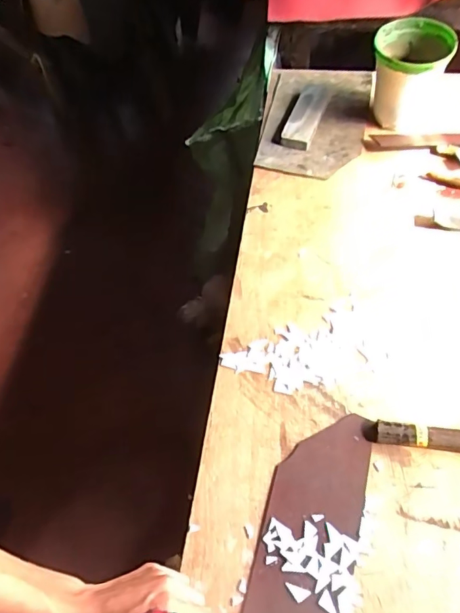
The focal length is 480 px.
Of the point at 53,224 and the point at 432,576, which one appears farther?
the point at 53,224

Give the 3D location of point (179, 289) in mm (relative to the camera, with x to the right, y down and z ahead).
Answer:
(-162, -52, 1540)

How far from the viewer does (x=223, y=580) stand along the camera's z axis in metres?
0.48

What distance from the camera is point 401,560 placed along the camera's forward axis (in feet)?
1.55

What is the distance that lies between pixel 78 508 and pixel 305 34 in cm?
135.4

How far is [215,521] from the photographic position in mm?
513

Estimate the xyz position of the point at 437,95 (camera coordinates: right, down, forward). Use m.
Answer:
(0.351, -0.356, 0.816)

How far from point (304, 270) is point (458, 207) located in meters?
0.25

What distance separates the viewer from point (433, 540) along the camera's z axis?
480mm

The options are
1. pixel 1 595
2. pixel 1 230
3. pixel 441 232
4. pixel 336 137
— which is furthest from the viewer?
pixel 1 230

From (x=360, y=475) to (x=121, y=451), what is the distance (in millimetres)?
1034

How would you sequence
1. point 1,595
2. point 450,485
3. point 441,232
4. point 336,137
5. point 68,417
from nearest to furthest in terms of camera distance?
1. point 1,595
2. point 450,485
3. point 441,232
4. point 336,137
5. point 68,417

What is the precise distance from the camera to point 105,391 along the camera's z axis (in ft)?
4.76

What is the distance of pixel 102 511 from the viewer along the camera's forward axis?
135.4 centimetres

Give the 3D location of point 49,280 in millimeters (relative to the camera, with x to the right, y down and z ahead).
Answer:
(-636, -91, 1718)

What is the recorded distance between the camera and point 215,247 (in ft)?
4.16

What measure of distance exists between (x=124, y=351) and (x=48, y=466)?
0.39 m

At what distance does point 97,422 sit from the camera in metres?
1.43

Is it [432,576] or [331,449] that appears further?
[331,449]

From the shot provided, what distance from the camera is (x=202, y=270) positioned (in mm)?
1351

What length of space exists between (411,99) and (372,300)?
0.40 metres

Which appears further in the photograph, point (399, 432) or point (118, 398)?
point (118, 398)

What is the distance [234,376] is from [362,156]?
1.397 ft
